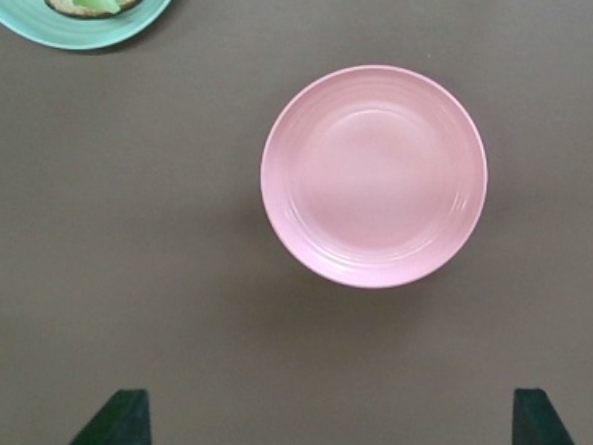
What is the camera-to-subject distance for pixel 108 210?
59.1 centimetres

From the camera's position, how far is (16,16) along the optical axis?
54.5 centimetres

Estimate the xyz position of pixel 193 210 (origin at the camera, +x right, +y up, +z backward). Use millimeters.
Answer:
(-93, 12, -583)

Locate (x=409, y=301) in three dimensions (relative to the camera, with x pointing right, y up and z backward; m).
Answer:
(0.107, -0.074, -0.582)

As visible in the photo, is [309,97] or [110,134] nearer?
[309,97]

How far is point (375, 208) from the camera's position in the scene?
56.3 cm

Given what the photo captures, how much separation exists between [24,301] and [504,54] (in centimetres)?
50.0

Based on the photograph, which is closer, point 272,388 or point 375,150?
point 375,150

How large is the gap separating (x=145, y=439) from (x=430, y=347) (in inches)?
18.32

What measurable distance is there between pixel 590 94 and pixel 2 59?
0.53 meters

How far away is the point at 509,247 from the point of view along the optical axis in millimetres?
560

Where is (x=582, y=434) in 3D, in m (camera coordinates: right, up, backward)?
(0.282, -0.210, -0.594)

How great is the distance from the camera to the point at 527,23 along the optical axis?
51.1 cm

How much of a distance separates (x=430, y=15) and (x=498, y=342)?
1.028 feet

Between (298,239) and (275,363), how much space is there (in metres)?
0.13

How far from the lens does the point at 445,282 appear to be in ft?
1.88

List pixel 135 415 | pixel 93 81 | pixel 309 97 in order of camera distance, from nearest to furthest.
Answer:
pixel 135 415, pixel 309 97, pixel 93 81

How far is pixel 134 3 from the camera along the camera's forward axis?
52.8 cm

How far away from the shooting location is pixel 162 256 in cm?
59.6

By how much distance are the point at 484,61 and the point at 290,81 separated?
17.4cm

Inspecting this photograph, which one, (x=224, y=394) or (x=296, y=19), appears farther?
(x=224, y=394)

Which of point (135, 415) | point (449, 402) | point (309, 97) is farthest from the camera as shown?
point (449, 402)

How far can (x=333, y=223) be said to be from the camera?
57.0 cm
